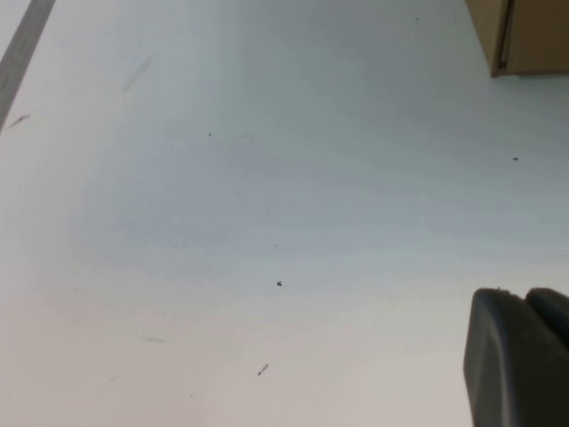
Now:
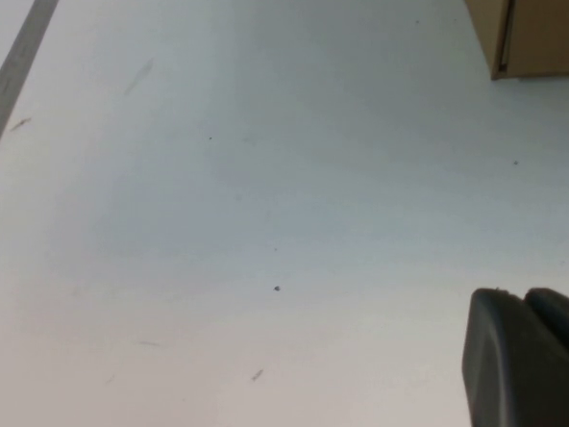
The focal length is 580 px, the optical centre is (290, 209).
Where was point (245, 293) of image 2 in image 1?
[246, 289]
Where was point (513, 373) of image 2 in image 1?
on the gripper
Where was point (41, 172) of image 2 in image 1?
[41, 168]
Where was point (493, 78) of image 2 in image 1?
[493, 75]
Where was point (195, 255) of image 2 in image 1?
[196, 251]
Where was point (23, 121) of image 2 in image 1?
[22, 118]
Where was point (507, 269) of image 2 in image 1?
[508, 266]
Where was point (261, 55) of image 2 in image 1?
[261, 51]
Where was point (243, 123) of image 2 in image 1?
[243, 120]
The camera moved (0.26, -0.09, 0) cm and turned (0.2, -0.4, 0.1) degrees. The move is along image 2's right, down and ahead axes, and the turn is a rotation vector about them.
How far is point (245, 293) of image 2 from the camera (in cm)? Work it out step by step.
Same point in image 1: (246, 289)
Lens distortion: small
Without the rotation = (246, 289) rotated by (-0.2, 0.4, -0.1) degrees = (250, 291)
Disparity in x = 250 − 245 = 5 px, too small to triangulate
Estimated depth ≈ 29.4 cm
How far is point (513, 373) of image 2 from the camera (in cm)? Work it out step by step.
Same point in image 1: it moves with the camera, so can't triangulate
Estimated depth ≈ 8.4 cm
